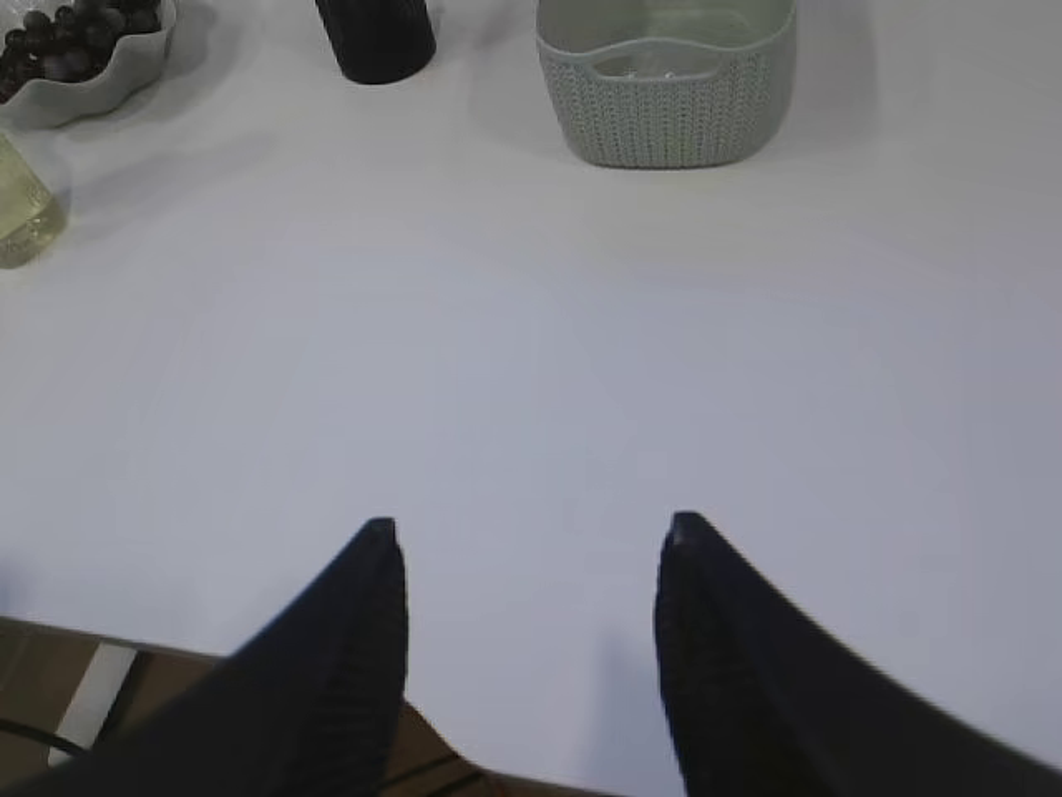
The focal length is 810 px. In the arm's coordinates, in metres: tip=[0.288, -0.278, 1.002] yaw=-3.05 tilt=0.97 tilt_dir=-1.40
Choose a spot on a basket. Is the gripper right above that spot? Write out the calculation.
Basket: pixel (672, 75)
Going straight down, the gripper lands at: (592, 739)
Error right in the image ≈ 0.065 m
Error up in the image ≈ 0.328 m
Image right, in the arm's axes = (cos(yaw), sin(yaw)) = (cos(-3.05), sin(-3.05)) = (-0.996, -0.091)
Image up, in the arm's axes = (-sin(yaw), cos(yaw)) = (0.091, -0.996)
Move = error right * image right + error up * image up = 0.065 * (-0.996, -0.091) + 0.328 * (0.091, -0.996) = (-0.035, -0.333) m
Goal = tip + move = (0.288, -0.278) + (-0.035, -0.333) = (0.253, -0.611) m
Length of the move = sqrt((-0.035)^2 + (-0.333)^2) = 0.335 m
Lined up (within 0.02 m)? 0.335 >= 0.02, so no
